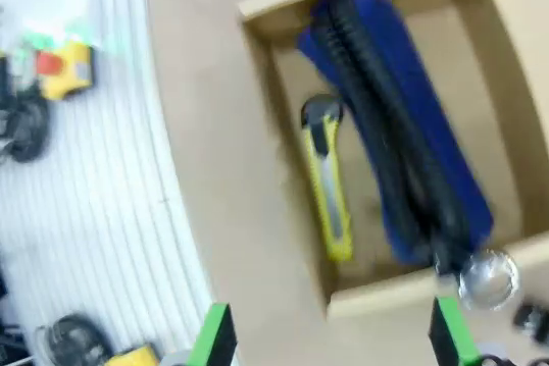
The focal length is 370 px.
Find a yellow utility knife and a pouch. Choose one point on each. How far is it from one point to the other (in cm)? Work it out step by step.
Yellow utility knife: at (330, 191), depth: about 32.6 cm
Pouch: at (403, 136), depth: about 21.8 cm
Offset in the image plane: about 5.3 cm
Depth offset = 32.6 - 21.8 = 10.8 cm
Straight-line distance = sqrt(offset in the image plane^2 + depth offset^2) = sqrt(5.3^2 + 10.8^2) = 12.0 cm
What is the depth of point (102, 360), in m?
0.52
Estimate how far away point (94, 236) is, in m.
0.52
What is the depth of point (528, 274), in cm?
31.0
